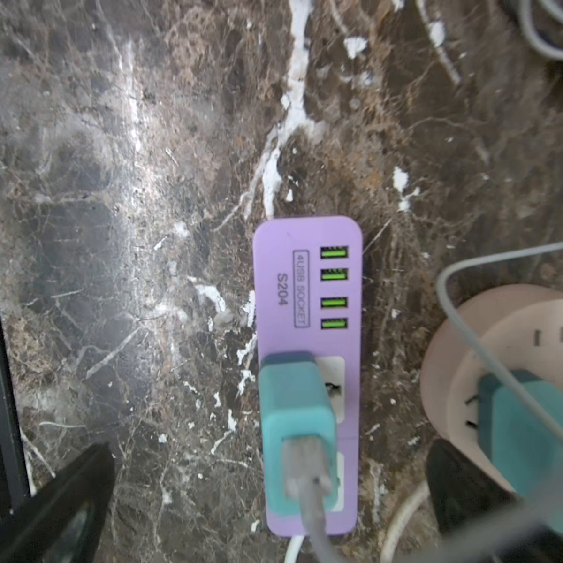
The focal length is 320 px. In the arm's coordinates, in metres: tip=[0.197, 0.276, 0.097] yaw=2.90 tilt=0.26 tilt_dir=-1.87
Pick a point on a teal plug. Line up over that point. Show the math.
Teal plug: pixel (297, 414)
Going straight down, the gripper lands at: (265, 428)
Gap right in the image: about 0.010 m
Gap up in the image: about 0.006 m
Image right, in the arm's axes = (cos(yaw), sin(yaw)) = (cos(2.90), sin(2.90)) = (-0.971, 0.239)
Image up, in the arm's axes = (-sin(yaw), cos(yaw)) = (-0.239, -0.971)
Move = gap right * image right + gap up * image up = 0.010 * (-0.971, 0.239) + 0.006 * (-0.239, -0.971) = (-0.011, -0.003) m
Target = tip + move = (0.197, 0.276) + (-0.011, -0.003) = (0.186, 0.273) m
Distance to move = sqrt((-0.011)^2 + (-0.003)^2) = 0.011 m
Lined up to begin with (within 0.02 m)? 0.011 < 0.02, so yes
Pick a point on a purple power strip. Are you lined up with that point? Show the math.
Purple power strip: pixel (307, 272)
Going straight down, the gripper lands at: (265, 428)
Gap right in the image: about 0.019 m
Gap up in the image: about 0.042 m
Image right, in the arm's axes = (cos(yaw), sin(yaw)) = (cos(2.90), sin(2.90)) = (-0.971, 0.239)
Image up, in the arm's axes = (-sin(yaw), cos(yaw)) = (-0.239, -0.971)
Move = gap right * image right + gap up * image up = 0.019 * (-0.971, 0.239) + 0.042 * (-0.239, -0.971) = (-0.028, -0.036) m
Target = tip + move = (0.197, 0.276) + (-0.028, -0.036) = (0.169, 0.240) m
Distance to move = sqrt((-0.028)^2 + (-0.036)^2) = 0.046 m
Lined up (within 0.02 m)? 0.046 >= 0.02, so no
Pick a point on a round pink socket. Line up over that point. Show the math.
Round pink socket: pixel (526, 331)
Going straight down, the gripper lands at: (265, 428)
Gap right in the image: about 0.124 m
Gap up in the image: about 0.015 m
Image right, in the arm's axes = (cos(yaw), sin(yaw)) = (cos(2.90), sin(2.90)) = (-0.971, 0.239)
Image up, in the arm's axes = (-sin(yaw), cos(yaw)) = (-0.239, -0.971)
Move = gap right * image right + gap up * image up = 0.124 * (-0.971, 0.239) + 0.015 * (-0.239, -0.971) = (-0.124, 0.015) m
Target = tip + move = (0.197, 0.276) + (-0.124, 0.015) = (0.073, 0.291) m
Distance to move = sqrt((-0.124)^2 + 0.015^2) = 0.125 m
Lined up to begin with (within 0.02 m)? 0.125 >= 0.02, so no
